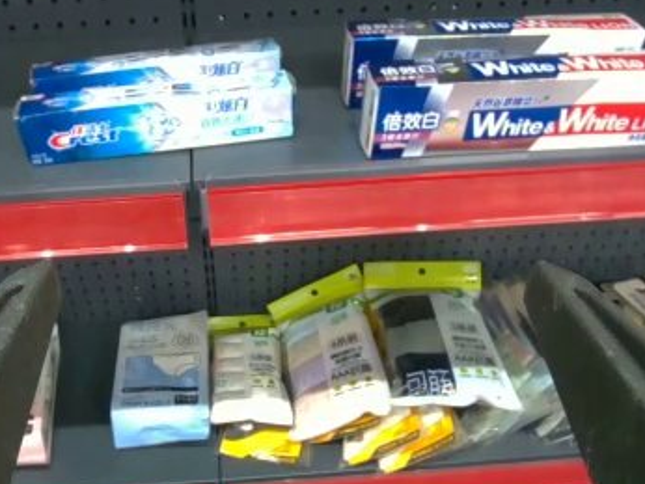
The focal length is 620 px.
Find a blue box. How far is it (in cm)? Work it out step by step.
Pixel: (101, 121)
Edge pixels: (20, 132), (291, 101)
Span in the image = √((291 - 20)² + (132 - 101)²) = 273 px
Actual span ≈ 19.3 cm
Depth = focal length · actual span / span in the image = 620 · 19.3 / 273 = 43.8 cm
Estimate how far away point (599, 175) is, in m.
0.446
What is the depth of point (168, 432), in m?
0.752
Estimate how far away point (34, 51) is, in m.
0.624
